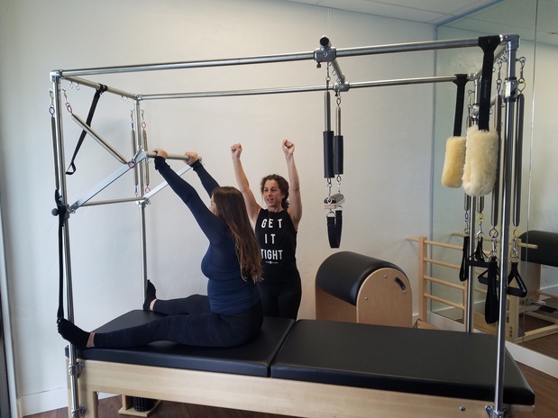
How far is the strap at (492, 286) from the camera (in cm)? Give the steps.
Endpoints: (492, 256), (492, 324)
True size ≈ 28.9 cm
Size in pixels = 324 − 256 = 68 px
Focal length ≈ 420 px
Distance = focal length × true size ÷ size in pixels = 420 × 28.9 ÷ 68 = 178.5 cm
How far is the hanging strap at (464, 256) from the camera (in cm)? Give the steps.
Endpoints: (467, 235), (462, 281)
True size ≈ 28.0 cm
Size in pixels = √((467 − 462)² + (281 − 235)²) = 46 px
Distance = focal length × true size ÷ size in pixels = 420 × 28.0 ÷ 46 = 255.7 cm
